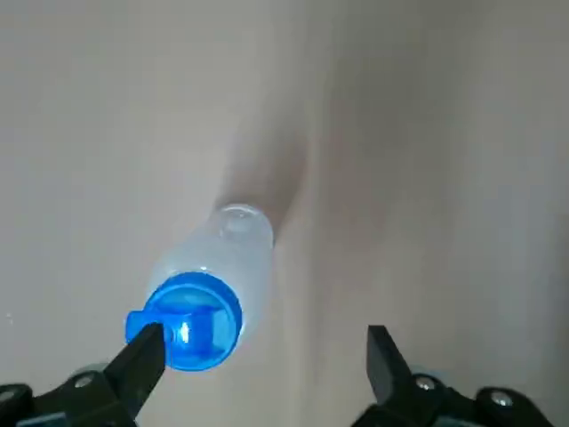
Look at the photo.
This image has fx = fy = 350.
What lateral offset do the fingertips have to make up to be aligned with the blue cap at (196, 307)?
A. right: 4.7 cm
B. left: 4.7 cm
B. left: 4.7 cm

What's the distance from the claw tips to the blue-capped bottle at (210, 282)?
A. 14.6 cm
B. 7.8 cm
B. 7.8 cm

Report the distance the blue cap at (196, 307) lies ahead of the fingertips along the gripper's heading.
A. 1.4 cm
B. 2.8 cm
C. 10.3 cm
D. 5.4 cm
D. 5.4 cm

